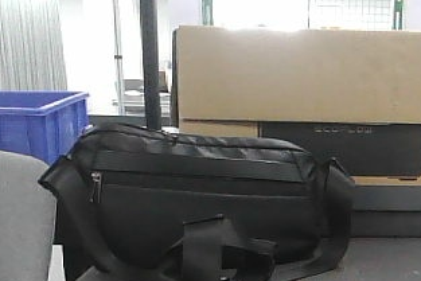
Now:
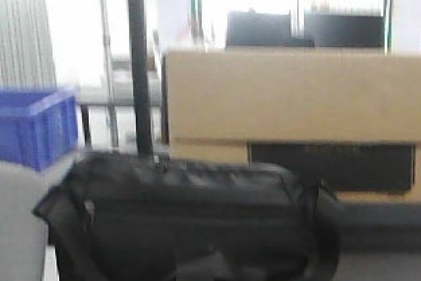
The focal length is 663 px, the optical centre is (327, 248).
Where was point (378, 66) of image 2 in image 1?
[389, 43]
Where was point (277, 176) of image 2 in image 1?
[288, 152]
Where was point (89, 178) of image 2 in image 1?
[97, 148]
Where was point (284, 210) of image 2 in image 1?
[294, 186]
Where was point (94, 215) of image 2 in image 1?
[101, 186]
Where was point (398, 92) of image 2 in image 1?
[411, 73]
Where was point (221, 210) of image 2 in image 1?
[230, 184]
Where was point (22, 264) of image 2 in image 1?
[28, 253]
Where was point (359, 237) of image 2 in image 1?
[370, 221]
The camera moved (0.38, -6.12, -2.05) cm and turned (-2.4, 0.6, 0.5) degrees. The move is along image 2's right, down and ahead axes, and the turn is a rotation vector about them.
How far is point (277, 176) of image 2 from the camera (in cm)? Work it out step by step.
Match in image 1: (288, 152)
Lens distortion: small
With the camera's turn undone = (288, 152) rotated by (2.4, -0.6, -0.5) degrees = (280, 124)
Shift in y = 124 − 176 = -52 px
Pixels from centre = 124 − 248 = -124 px
Depth = (focal length × move down − pixels from centre × move ahead) ÷ shift = (663 × (-6.12) − (-124) × (-2.05)) ÷ (-52) = (-4057.56 − 254.2) ÷ (-52) = -4311.76 ÷ (-52) = 82.9 cm
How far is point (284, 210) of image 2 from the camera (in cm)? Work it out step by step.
Match in image 1: (294, 186)
Lens distortion: small
With the camera's turn undone = (294, 186) rotated by (2.4, -0.6, -0.5) degrees = (286, 158)
Shift in y = 158 − 210 = -52 px
Pixels from centre = 158 − 248 = -90 px
Depth = (focal length × move down − pixels from centre × move ahead) ÷ shift = (663 × (-6.12) − (-90) × (-2.05)) ÷ (-52) = (-4057.56 − 184.5) ÷ (-52) = -4242.06 ÷ (-52) = 81.6 cm
